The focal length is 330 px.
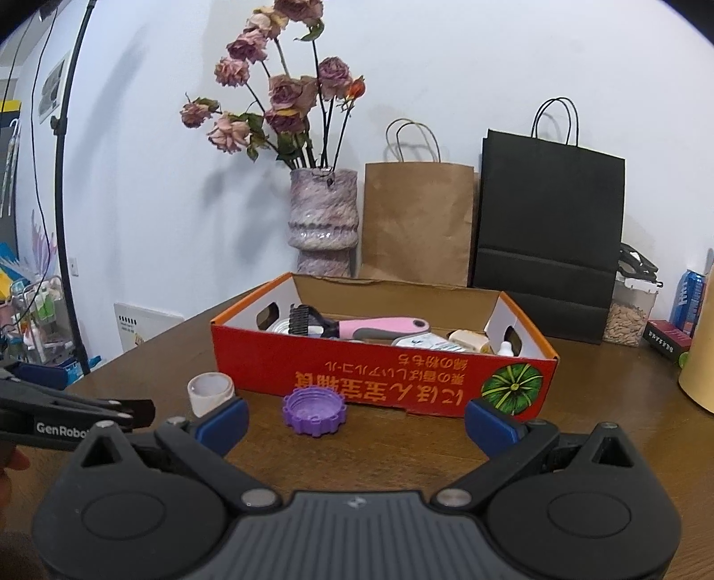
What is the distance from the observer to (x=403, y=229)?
22.51 inches

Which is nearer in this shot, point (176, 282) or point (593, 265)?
point (593, 265)

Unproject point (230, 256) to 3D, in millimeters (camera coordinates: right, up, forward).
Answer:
(-322, 168, 786)

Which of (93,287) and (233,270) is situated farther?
(93,287)

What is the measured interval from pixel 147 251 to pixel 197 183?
31.2 cm

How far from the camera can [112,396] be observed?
0.281m

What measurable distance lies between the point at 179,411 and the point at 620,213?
66.3cm

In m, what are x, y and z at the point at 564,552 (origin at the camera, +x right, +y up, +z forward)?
(0.033, -0.036, 0.035)

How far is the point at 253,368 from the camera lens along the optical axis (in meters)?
0.308

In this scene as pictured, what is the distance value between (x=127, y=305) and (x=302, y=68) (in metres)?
0.966

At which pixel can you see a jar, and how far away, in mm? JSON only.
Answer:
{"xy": [632, 312], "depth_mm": 442}

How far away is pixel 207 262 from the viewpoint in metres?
0.817

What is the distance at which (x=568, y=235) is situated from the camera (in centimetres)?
44.2

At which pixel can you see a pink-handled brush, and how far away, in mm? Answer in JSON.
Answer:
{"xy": [379, 328], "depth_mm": 386}

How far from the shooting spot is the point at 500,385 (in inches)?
10.74

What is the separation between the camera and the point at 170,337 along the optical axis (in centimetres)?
43.1

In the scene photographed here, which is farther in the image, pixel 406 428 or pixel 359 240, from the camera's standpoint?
pixel 359 240

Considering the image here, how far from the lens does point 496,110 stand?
495 mm

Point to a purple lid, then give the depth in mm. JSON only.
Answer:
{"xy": [315, 408], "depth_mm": 273}

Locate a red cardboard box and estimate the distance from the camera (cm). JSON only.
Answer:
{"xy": [384, 379], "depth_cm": 28.8}

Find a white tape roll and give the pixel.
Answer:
(210, 391)

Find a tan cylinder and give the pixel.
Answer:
(701, 357)

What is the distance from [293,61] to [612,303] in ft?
2.684
